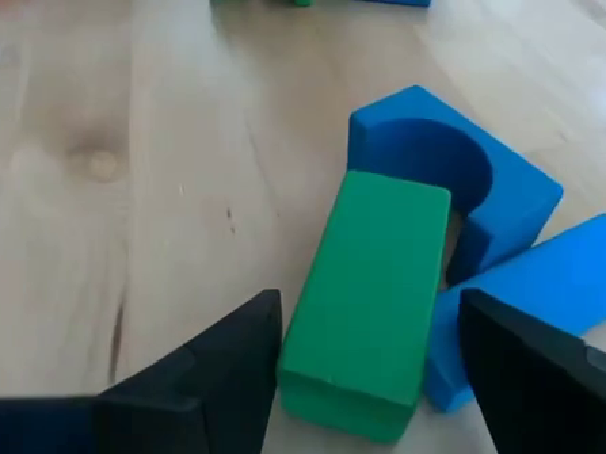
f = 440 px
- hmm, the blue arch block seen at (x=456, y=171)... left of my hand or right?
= right
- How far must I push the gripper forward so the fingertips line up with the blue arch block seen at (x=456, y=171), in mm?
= 38
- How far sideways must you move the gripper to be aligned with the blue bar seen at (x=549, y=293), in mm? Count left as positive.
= -46
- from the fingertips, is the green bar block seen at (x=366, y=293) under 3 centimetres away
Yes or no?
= Yes
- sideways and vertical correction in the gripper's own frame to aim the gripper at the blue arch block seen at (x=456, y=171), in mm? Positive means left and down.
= (-29, -29)
